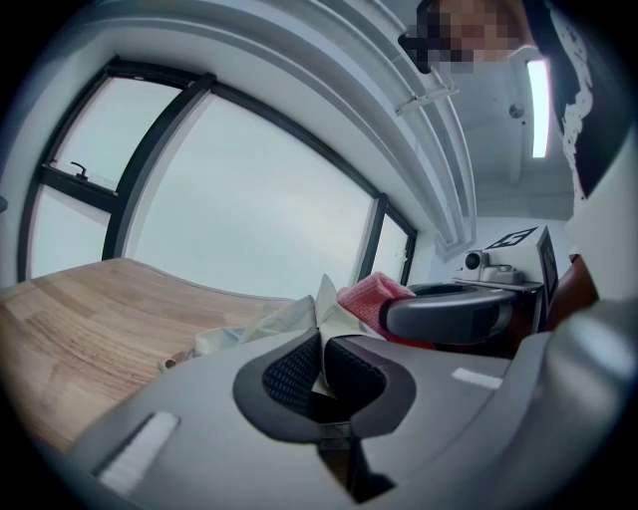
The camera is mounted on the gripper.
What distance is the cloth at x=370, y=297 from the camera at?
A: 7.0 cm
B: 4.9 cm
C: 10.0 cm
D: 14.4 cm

C: 10.0 cm

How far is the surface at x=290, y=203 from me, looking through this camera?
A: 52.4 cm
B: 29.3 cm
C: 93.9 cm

C: 93.9 cm

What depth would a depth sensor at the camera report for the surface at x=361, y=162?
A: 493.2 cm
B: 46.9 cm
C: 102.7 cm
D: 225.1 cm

C: 102.7 cm

